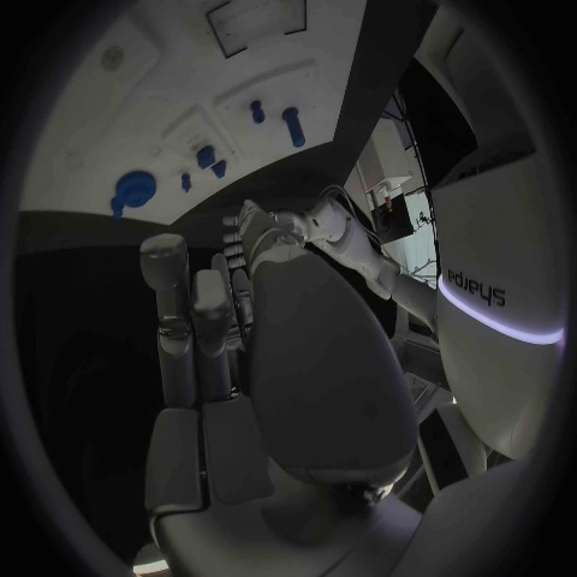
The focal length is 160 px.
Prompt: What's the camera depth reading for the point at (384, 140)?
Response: About 42.8 inches

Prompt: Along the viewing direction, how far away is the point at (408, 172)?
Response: About 44.7 inches

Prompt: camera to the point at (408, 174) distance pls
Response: About 44.8 inches

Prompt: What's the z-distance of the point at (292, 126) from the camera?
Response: About 6.0 inches

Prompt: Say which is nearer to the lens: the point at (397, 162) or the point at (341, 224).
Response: The point at (341, 224)

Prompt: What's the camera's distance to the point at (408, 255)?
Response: About 112.5 inches

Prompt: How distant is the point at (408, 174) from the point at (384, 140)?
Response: About 13.9 inches

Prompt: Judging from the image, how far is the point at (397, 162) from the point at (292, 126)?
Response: About 64.1 inches

